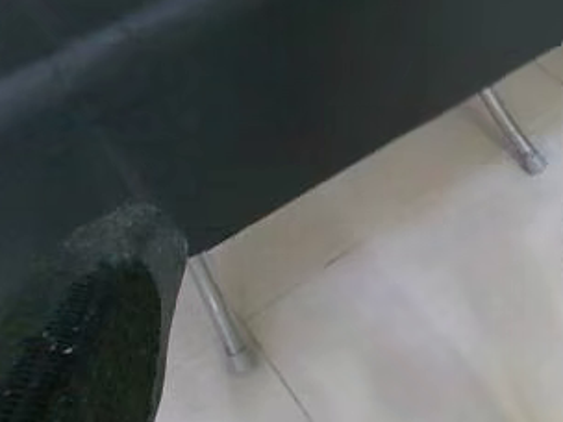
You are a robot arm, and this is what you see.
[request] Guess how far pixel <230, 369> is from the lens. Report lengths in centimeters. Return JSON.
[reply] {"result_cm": 94.2}
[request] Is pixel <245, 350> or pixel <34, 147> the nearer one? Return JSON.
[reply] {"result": "pixel <34, 147>"}
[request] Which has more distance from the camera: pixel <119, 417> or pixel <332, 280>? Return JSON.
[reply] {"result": "pixel <332, 280>"}
